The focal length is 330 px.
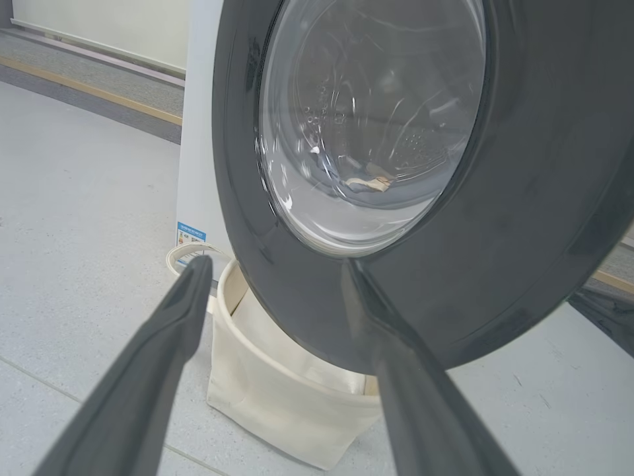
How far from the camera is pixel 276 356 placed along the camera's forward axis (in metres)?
0.538

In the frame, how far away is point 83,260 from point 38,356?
0.242 metres

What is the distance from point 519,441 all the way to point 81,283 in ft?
3.083

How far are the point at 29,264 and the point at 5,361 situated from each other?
23.8 centimetres

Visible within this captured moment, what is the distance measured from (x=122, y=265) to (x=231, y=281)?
14.50 inches

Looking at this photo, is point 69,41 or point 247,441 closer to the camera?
point 247,441

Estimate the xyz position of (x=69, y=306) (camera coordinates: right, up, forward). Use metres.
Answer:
(-0.477, -0.134, 0.583)

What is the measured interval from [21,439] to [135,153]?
976mm

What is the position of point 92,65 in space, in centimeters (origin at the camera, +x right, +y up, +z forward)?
(-104.4, 80.5, 138.4)

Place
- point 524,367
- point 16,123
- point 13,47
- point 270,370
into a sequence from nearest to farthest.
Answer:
point 270,370
point 524,367
point 16,123
point 13,47

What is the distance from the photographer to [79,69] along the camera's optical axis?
131.5 cm

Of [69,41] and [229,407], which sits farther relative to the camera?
[69,41]

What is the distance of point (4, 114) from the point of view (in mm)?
1087

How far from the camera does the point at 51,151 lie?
0.988 m

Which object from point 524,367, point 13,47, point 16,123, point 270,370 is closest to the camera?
point 270,370

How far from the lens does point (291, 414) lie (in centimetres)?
43.5

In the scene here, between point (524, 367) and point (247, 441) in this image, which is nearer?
point (247, 441)

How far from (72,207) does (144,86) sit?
2.654 ft

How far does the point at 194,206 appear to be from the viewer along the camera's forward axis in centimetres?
61.3

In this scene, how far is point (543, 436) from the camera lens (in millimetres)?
694

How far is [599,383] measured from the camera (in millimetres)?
877

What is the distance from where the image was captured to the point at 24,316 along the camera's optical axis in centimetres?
53.7

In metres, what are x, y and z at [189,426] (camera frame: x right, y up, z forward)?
(-0.196, -0.293, 0.488)
